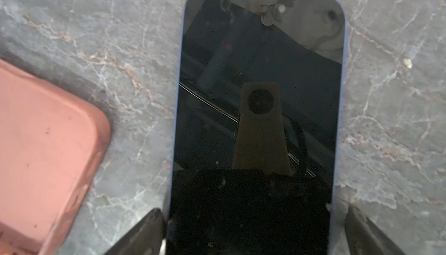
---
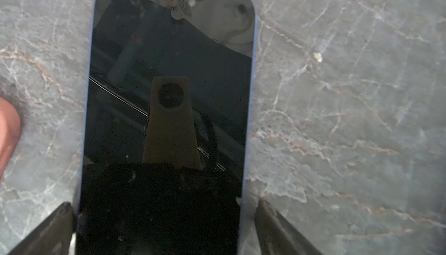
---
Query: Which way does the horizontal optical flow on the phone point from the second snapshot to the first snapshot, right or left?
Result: right
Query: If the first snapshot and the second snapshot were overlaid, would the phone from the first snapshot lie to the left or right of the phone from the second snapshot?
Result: right
